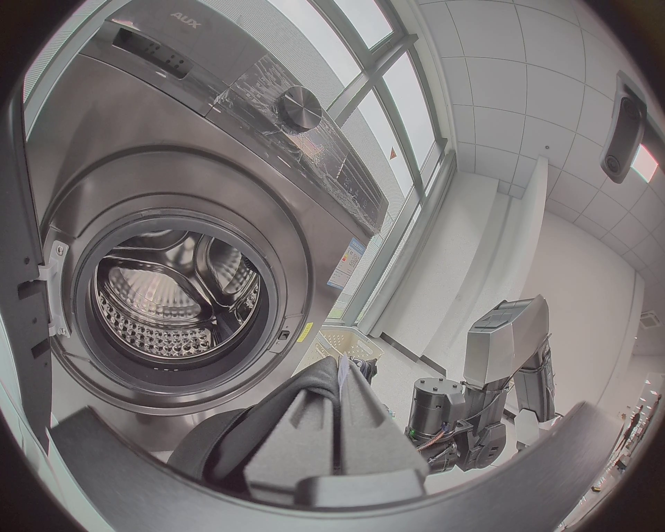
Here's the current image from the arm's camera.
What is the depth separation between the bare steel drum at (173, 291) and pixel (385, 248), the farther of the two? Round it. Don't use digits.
one hundred sixty-seven centimetres

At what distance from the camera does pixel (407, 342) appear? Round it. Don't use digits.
two hundred ten centimetres

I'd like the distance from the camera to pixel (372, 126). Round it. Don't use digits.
one hundred eighteen centimetres

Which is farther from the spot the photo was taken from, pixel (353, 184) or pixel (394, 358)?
pixel (394, 358)

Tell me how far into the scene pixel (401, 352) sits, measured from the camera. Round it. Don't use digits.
two hundred nine centimetres

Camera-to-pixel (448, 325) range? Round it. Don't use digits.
one hundred ninety-seven centimetres

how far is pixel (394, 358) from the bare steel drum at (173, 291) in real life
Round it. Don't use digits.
two hundred fifteen centimetres

